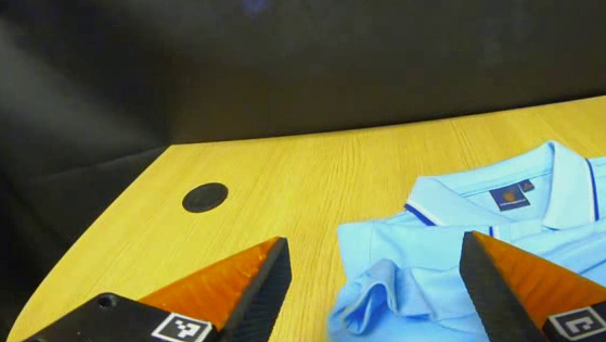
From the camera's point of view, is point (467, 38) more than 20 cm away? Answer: Yes
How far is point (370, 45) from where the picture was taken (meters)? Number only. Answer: 0.344
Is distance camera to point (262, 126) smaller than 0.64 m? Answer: Yes
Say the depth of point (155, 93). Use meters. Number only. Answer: 0.426
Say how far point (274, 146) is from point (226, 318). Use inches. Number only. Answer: 13.7
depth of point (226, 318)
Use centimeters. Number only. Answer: 9.6
